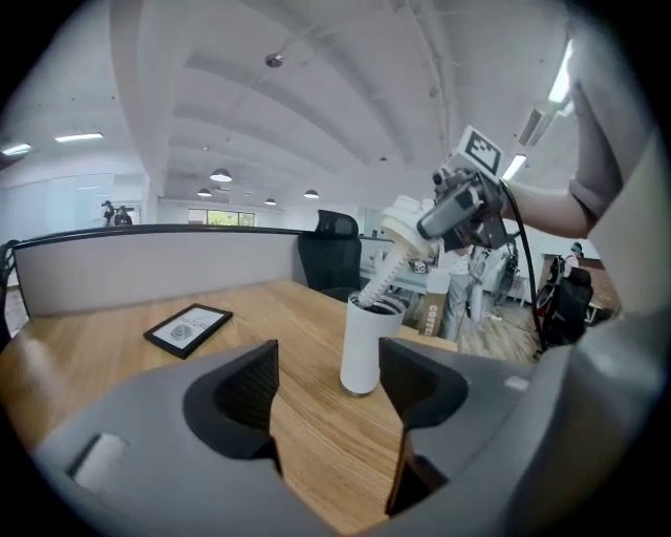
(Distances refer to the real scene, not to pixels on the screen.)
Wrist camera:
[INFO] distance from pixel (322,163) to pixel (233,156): 3.1 m.
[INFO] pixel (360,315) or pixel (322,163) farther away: Pixel (322,163).
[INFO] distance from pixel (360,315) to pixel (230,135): 5.3 m.
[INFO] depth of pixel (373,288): 0.2 m.
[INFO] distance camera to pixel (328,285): 1.0 m.
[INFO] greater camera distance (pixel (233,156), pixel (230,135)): Pixel (233,156).
